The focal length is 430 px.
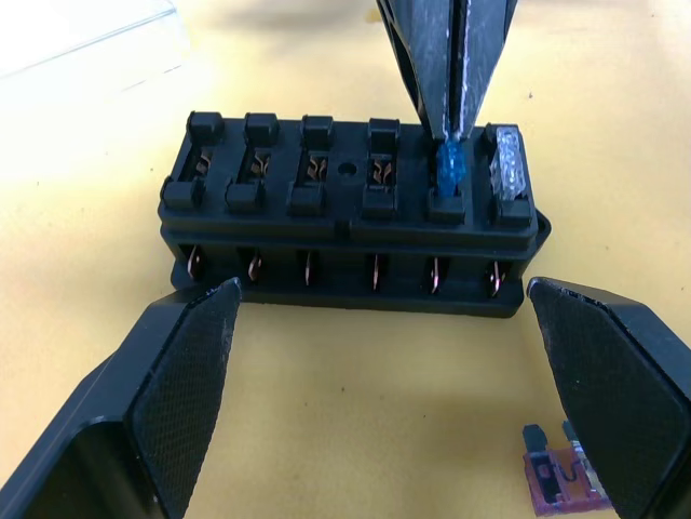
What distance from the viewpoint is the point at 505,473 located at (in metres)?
0.095

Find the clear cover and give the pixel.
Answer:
(86, 43)

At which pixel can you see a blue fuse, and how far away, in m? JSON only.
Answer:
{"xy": [450, 171], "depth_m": 0.096}

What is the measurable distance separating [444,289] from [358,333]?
0.026 metres

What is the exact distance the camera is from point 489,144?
0.106 metres

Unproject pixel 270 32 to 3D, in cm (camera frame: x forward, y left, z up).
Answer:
(18.9, 3.3, 10.0)

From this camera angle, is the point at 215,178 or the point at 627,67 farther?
the point at 627,67

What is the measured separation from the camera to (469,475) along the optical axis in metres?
0.095

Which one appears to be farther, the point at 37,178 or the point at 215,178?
the point at 37,178

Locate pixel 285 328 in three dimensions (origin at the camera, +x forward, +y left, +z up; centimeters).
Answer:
(11.7, 1.6, -1.9)

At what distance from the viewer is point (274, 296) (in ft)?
0.372

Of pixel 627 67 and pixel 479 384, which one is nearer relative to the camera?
pixel 479 384

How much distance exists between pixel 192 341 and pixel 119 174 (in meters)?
0.099

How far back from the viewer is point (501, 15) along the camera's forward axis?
0.083 meters

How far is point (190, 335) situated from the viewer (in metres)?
0.077

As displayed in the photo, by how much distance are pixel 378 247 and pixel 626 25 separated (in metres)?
0.170

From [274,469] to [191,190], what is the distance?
68 millimetres

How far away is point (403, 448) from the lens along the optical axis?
9.9 cm

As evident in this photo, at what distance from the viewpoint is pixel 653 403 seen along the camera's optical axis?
0.201 feet

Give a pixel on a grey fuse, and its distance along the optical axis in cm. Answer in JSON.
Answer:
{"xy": [506, 161], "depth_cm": 9.9}
